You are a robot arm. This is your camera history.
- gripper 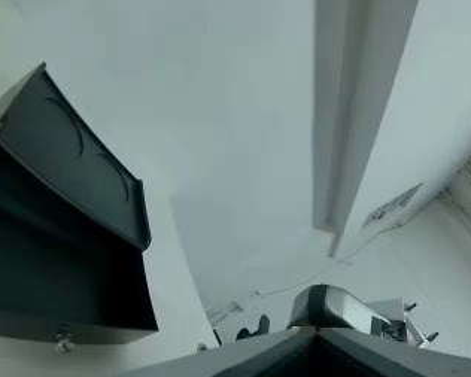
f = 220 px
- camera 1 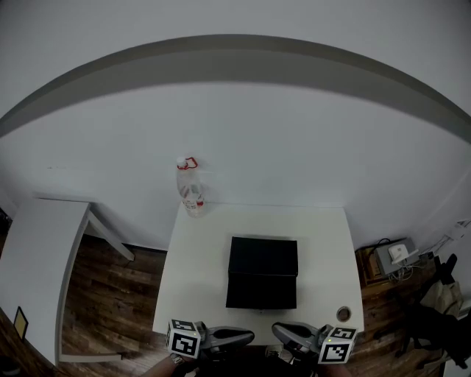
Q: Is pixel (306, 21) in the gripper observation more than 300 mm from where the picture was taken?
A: Yes.
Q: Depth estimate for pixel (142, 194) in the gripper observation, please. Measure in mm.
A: That's 390 mm.
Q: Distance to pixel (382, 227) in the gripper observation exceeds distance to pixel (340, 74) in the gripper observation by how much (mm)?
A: That's about 992 mm.
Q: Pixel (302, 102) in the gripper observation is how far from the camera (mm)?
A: Depth: 650 mm.
